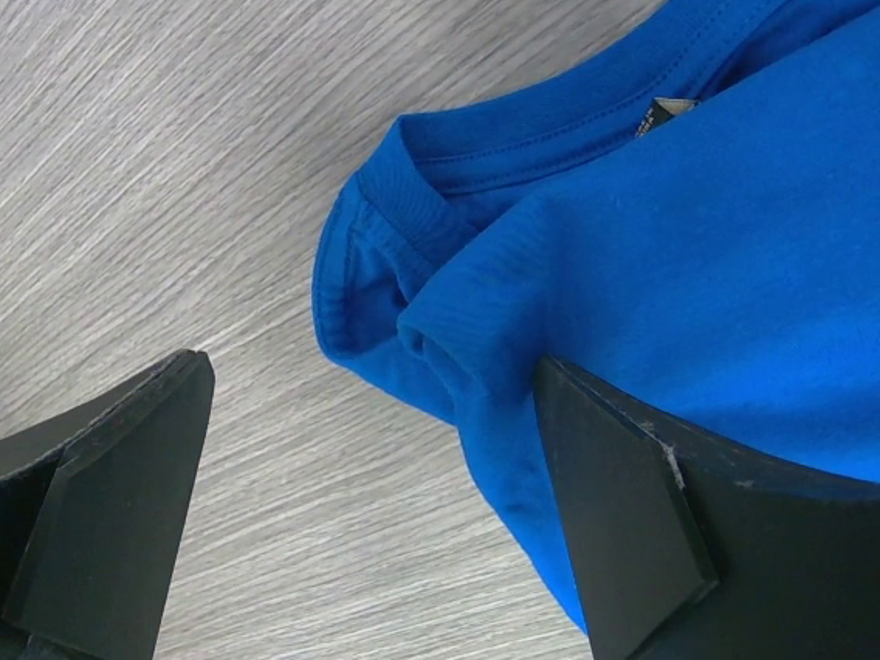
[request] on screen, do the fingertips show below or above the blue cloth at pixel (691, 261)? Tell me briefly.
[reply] The fingertips appear below the blue cloth at pixel (691, 261) in the 2D image.
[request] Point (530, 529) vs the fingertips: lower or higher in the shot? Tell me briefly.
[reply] In the shot, point (530, 529) appears lower than the fingertips.
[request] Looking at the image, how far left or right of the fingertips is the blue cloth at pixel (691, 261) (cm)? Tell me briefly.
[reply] My estimate is 6.7 cm right.
